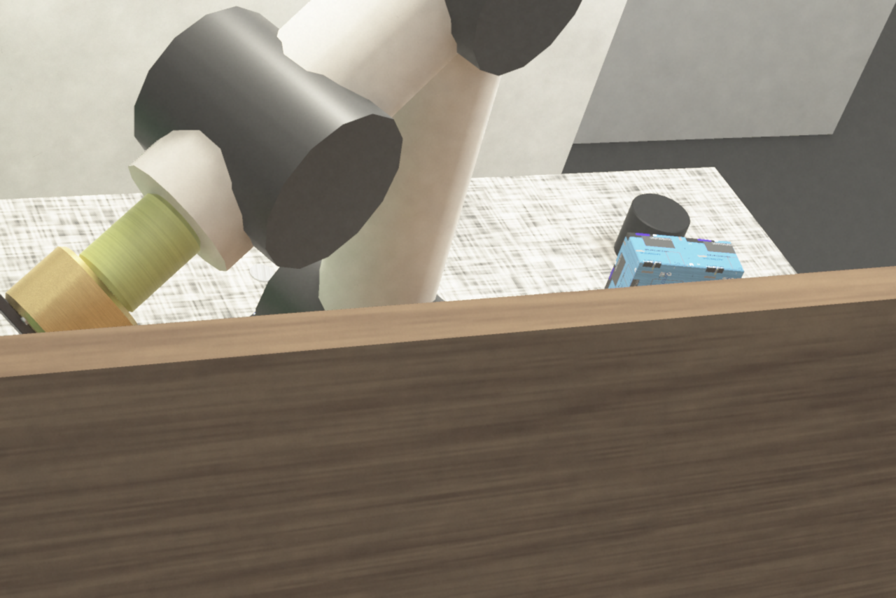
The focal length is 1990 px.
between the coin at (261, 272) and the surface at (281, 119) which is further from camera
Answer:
That would be the coin at (261, 272).
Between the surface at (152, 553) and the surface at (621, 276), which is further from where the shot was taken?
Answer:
Farther: the surface at (621, 276)
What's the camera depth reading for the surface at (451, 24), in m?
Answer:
I'd estimate 1.13 m.
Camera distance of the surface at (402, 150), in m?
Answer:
Roughly 1.22 m from the viewpoint.
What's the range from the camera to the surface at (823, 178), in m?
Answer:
The camera is 3.67 m from the surface at (823, 178).
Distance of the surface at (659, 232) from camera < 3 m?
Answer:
yes
